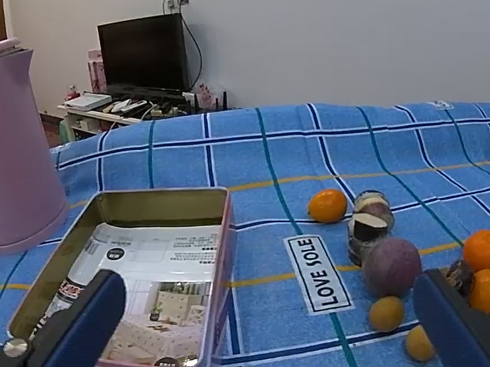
Question: What depth would a depth sensor at the camera report for the open tin (inches)? A rough figure will do. Format: JSON
Answer: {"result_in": 10}

Question: Quick one: is the white rectangular label under 2in wide? Format: JSON
Answer: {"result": true}

Question: Which is nearer to the camera, would you say: the printed sheet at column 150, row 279 or the blue checked tablecloth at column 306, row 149? Format: JSON
Answer: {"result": "printed sheet"}

